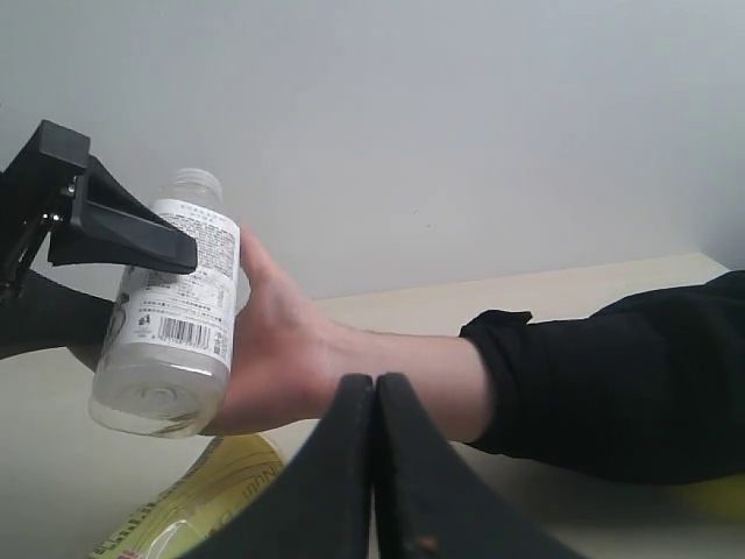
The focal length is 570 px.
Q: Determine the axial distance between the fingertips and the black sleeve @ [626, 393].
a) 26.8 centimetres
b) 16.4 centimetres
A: b
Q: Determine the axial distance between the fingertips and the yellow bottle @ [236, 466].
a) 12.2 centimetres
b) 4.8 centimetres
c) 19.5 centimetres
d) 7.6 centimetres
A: c
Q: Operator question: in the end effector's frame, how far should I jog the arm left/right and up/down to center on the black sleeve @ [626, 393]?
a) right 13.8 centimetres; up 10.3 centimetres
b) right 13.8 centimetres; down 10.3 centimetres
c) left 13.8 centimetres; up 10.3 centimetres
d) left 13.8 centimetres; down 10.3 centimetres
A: b
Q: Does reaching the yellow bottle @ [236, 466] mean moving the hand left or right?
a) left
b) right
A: a
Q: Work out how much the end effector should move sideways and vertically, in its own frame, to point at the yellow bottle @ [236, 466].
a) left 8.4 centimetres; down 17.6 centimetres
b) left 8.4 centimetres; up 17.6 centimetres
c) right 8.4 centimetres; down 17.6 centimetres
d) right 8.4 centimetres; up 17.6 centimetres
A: a
